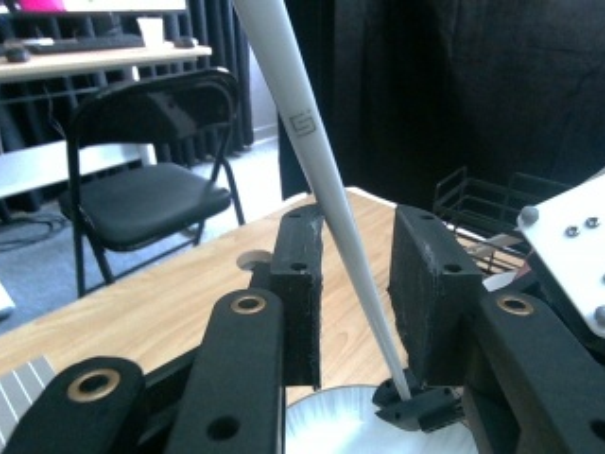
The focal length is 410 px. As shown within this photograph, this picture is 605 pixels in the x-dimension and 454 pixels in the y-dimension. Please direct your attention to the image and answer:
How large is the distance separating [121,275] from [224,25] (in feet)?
4.844

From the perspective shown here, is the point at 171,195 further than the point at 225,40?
No

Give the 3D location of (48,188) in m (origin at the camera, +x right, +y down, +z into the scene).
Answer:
(-1.194, -0.182, 1.970)

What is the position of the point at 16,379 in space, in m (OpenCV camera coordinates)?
(-0.255, 0.136, 0.374)

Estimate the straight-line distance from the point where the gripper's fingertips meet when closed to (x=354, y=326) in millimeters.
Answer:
330

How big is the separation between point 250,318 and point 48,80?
2.066 m

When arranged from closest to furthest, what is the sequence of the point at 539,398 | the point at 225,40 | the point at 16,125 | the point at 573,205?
the point at 539,398 → the point at 573,205 → the point at 16,125 → the point at 225,40

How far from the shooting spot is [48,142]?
5.996 ft

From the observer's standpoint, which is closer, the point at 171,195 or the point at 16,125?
the point at 171,195

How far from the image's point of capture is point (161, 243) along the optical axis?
1.689m

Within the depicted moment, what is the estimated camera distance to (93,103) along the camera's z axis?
784mm

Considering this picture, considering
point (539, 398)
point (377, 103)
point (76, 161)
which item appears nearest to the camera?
point (539, 398)

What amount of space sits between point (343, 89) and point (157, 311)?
128.0 cm

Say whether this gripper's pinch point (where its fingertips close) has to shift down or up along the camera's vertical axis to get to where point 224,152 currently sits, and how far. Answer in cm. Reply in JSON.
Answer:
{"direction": "up", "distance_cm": 22.2}

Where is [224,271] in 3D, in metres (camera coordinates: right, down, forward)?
(-0.096, 0.055, 0.513)

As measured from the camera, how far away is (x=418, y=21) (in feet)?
4.315

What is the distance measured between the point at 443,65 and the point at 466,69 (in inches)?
3.11

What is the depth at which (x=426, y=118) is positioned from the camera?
1.420m

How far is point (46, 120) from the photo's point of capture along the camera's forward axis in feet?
5.885

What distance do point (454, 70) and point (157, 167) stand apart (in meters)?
0.988

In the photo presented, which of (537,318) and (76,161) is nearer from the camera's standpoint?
(537,318)

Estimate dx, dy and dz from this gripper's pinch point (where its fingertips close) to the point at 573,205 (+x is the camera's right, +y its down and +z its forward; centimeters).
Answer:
(8.5, -1.6, 3.2)

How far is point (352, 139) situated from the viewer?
5.374 feet

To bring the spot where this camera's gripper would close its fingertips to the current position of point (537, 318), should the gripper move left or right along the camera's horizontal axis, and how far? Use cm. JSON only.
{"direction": "right", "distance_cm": 2.4}

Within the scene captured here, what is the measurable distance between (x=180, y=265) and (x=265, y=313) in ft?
1.572

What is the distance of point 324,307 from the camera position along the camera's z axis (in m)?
0.452

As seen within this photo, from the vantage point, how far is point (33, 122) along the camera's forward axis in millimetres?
1765
